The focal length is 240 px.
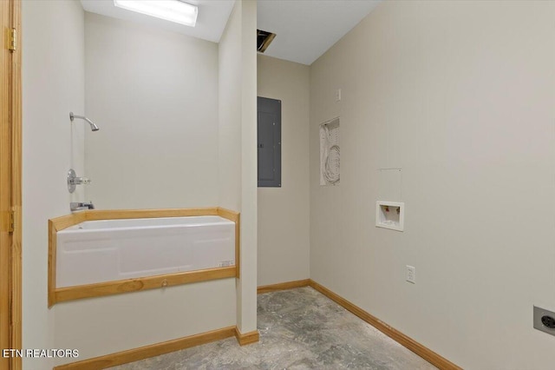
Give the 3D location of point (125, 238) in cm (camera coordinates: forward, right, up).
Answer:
(156, -97, -34)

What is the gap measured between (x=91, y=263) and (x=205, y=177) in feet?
3.89

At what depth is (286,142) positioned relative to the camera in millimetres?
2824

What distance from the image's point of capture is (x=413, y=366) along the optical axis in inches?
59.8

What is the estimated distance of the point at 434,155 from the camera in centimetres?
156

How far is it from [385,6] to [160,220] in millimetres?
2599

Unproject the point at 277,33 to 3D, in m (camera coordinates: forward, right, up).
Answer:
(2.32, 0.00, 1.44)

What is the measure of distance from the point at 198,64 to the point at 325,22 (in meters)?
1.27

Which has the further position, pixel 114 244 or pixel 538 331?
pixel 114 244

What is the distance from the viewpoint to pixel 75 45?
5.91ft

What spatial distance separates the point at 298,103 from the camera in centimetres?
289

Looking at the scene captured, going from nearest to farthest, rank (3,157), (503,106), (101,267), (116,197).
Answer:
1. (3,157)
2. (503,106)
3. (101,267)
4. (116,197)

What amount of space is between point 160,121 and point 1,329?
1766mm

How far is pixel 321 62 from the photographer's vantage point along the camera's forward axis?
272 centimetres

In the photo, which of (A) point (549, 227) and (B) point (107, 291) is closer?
(A) point (549, 227)

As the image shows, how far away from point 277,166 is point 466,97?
1769 millimetres

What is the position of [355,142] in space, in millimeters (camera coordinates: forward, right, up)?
(2211, 713, 382)

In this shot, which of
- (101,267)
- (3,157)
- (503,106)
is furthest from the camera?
(101,267)

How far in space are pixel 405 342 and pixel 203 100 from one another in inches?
104

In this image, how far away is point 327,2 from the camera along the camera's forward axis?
76.2 inches

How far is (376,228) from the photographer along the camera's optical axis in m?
1.98

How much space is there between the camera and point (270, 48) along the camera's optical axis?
101 inches
